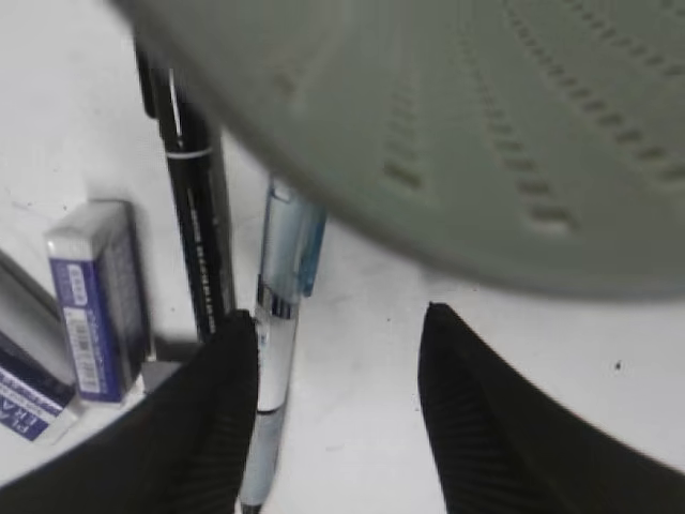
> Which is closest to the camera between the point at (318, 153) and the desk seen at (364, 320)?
The point at (318, 153)
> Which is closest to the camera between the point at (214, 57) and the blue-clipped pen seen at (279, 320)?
The point at (214, 57)
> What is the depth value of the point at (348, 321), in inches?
5.9 inches
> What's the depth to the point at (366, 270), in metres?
0.142 metres
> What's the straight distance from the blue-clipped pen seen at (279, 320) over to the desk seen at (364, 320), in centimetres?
2.5 centimetres
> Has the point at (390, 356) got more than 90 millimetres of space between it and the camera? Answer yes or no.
Yes
